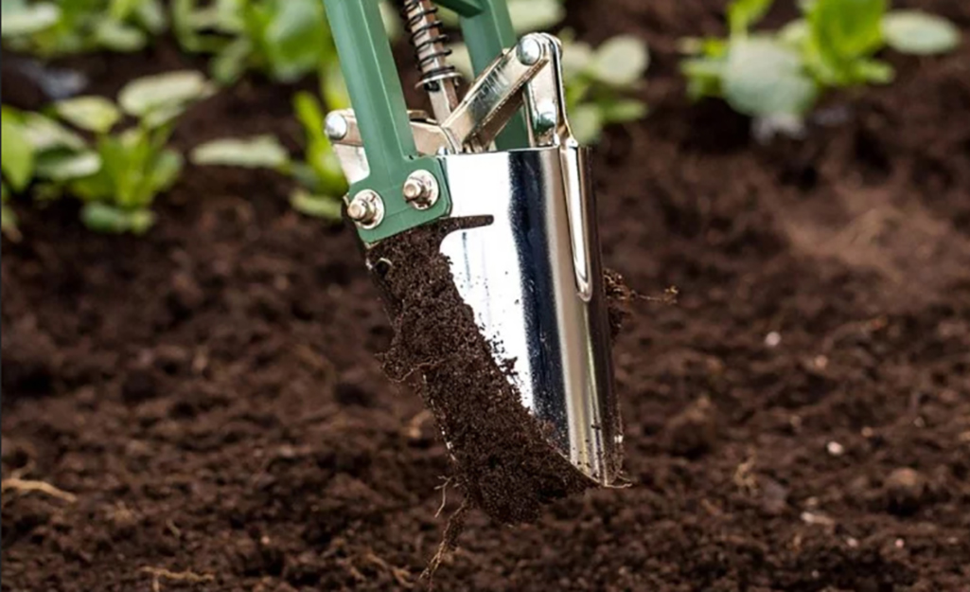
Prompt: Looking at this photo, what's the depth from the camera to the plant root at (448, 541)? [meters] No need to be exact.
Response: 0.89 meters

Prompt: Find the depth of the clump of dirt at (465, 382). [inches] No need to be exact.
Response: 33 inches

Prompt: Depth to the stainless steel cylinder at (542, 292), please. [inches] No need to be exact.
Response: 33 inches

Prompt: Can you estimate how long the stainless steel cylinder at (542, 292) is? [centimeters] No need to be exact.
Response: 14 centimeters

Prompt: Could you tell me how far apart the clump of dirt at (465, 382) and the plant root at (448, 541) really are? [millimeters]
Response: 83 millimeters

